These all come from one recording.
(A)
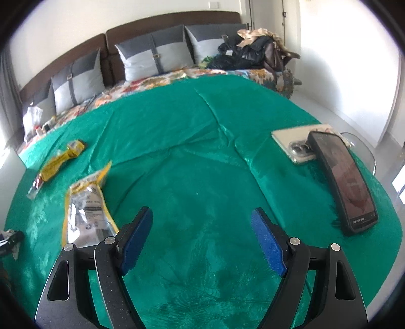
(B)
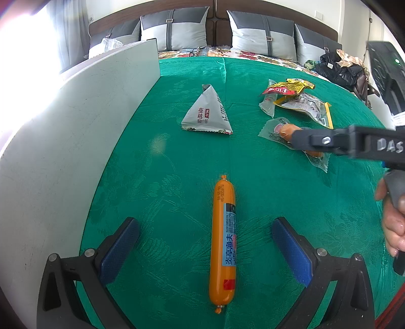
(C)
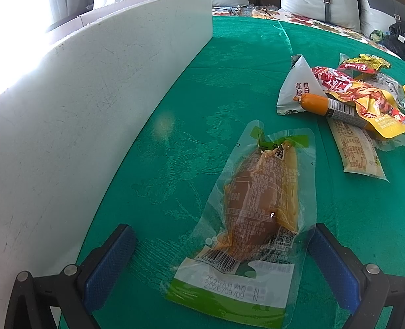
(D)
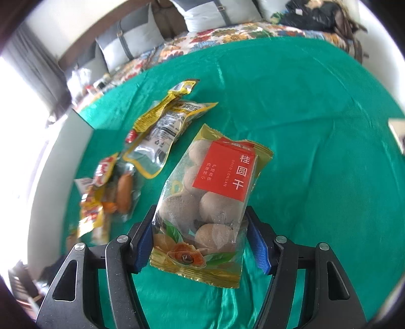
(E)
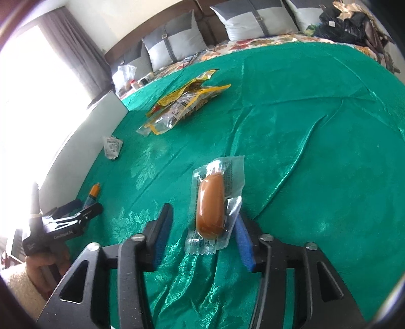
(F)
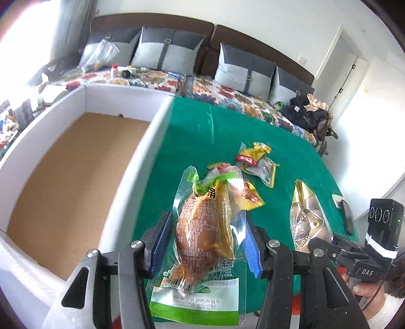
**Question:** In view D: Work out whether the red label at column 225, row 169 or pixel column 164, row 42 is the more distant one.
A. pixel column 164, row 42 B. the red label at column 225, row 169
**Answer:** A

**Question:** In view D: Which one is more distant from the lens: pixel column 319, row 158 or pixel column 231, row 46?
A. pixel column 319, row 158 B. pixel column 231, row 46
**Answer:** B

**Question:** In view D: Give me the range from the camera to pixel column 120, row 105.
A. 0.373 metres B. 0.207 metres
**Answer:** A

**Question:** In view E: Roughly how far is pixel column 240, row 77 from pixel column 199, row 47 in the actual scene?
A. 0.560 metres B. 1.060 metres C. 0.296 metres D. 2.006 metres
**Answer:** B

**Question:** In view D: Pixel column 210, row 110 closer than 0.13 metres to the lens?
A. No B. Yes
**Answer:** A

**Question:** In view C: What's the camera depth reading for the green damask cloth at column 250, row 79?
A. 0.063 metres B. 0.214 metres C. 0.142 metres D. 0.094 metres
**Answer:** B

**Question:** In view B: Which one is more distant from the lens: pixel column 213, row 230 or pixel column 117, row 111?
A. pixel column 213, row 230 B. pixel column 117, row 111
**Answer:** B

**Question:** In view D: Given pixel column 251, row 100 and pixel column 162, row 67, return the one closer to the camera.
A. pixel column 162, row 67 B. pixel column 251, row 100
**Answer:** B

